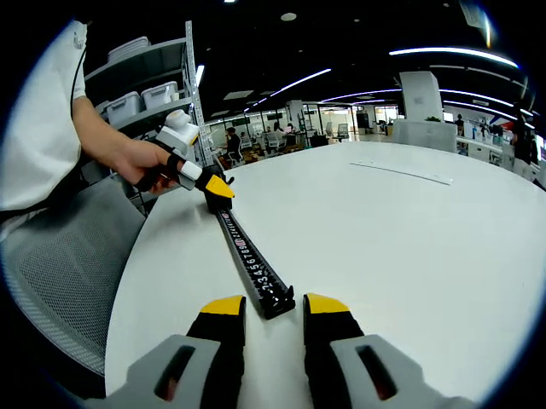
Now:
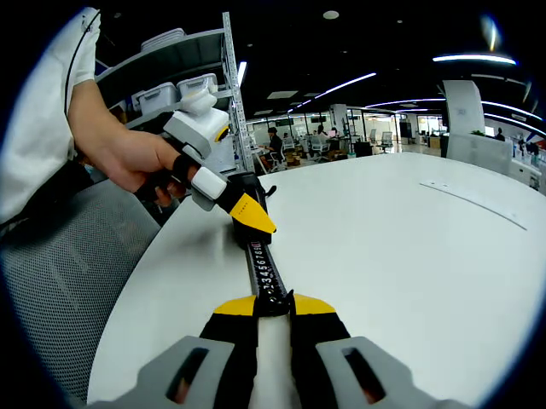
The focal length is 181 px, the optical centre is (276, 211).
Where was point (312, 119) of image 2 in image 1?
[269, 117]
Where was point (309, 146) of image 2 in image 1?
[266, 143]
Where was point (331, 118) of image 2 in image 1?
[287, 115]
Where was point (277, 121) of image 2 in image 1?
[234, 121]
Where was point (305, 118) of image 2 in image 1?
[262, 115]
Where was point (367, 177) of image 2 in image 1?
[307, 164]
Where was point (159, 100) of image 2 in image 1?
[126, 109]
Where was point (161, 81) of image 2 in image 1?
[126, 90]
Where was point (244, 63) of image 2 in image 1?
[202, 67]
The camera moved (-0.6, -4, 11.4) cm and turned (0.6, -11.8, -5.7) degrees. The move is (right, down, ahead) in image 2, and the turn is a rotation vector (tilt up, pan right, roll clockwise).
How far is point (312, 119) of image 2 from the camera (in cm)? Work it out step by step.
Same point in image 1: (269, 117)
Lens distortion: too large to triangulate
Estimated depth ≈ 532.9 cm
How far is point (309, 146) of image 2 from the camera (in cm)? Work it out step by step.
Same point in image 1: (266, 143)
Lens distortion: small
With the camera's turn undone = (266, 143) rotated by (-0.6, 11.8, 5.7) degrees = (310, 145)
Shift in x = 310 - 309 = 1 px, too small to triangulate
Estimated depth ≈ 523.1 cm
